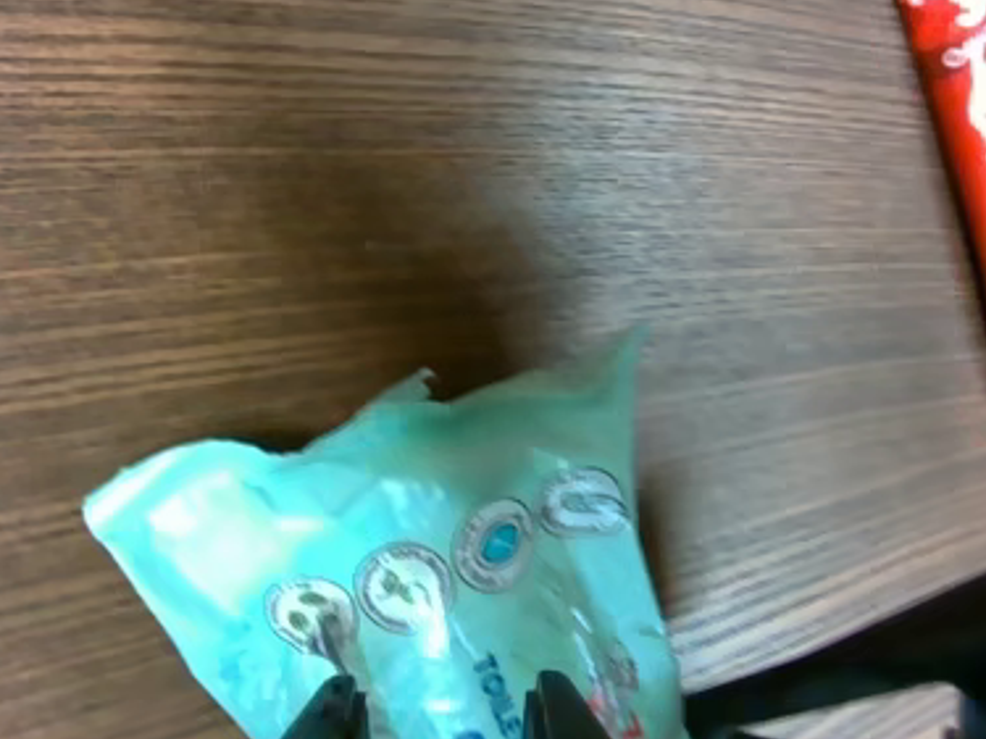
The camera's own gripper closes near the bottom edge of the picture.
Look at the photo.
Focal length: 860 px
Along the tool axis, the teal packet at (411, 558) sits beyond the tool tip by 0.031 m.
